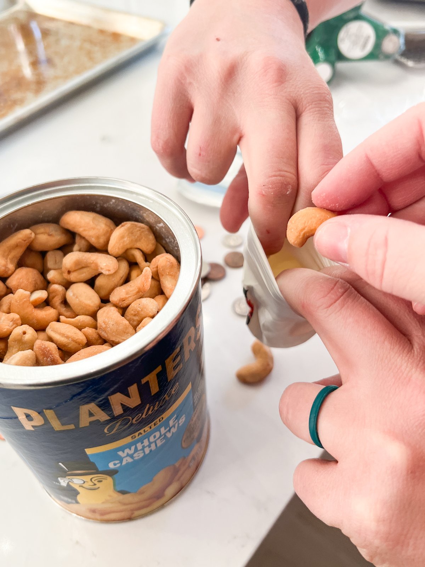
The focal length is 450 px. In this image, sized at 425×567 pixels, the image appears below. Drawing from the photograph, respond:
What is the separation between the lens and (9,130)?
82 centimetres

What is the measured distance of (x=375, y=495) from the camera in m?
0.30

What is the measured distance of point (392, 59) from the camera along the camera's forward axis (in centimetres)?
99

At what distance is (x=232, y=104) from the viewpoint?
0.42 meters

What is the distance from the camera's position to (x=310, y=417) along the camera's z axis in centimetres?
35

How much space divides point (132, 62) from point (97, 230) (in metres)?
0.79

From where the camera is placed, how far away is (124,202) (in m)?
0.38

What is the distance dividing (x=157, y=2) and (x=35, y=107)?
0.65 meters

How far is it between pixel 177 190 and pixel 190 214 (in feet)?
0.17

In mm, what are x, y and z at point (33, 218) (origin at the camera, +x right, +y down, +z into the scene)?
(-152, -56, 385)

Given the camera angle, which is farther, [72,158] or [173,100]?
[72,158]

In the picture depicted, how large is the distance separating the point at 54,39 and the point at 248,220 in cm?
73

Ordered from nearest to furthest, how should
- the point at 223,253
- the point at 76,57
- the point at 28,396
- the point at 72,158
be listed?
the point at 28,396
the point at 223,253
the point at 72,158
the point at 76,57

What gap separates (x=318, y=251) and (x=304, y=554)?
0.39 metres

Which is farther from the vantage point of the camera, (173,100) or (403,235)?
(173,100)

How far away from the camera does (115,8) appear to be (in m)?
1.16

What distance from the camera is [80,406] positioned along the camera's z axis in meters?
0.28

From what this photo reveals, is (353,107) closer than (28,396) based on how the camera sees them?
No

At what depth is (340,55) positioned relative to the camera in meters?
0.90

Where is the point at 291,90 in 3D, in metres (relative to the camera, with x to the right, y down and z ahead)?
(0.07, -0.17, 0.40)

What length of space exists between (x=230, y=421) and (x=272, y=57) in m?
0.36

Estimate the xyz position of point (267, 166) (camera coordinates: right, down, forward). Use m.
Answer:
(0.05, -0.10, 0.37)

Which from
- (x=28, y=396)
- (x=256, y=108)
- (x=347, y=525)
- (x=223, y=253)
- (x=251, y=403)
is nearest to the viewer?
(x=28, y=396)
